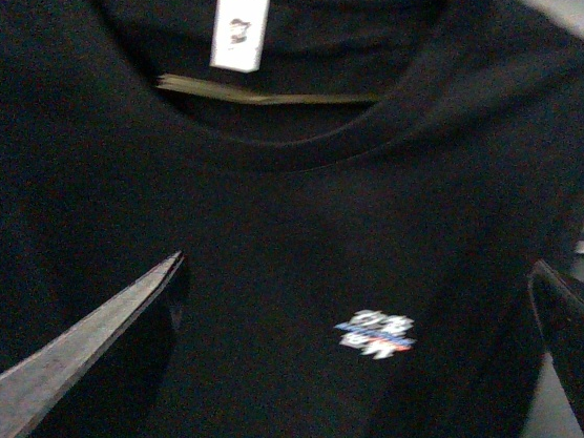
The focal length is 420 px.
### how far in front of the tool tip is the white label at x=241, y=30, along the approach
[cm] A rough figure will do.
Still 12 cm.

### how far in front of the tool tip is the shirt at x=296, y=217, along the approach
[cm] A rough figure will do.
Still 11 cm.

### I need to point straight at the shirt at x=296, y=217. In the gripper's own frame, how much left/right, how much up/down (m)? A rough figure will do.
You'd move 0.02 m to the left and 0.06 m down.

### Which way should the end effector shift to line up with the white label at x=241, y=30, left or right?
From what I can see, left.

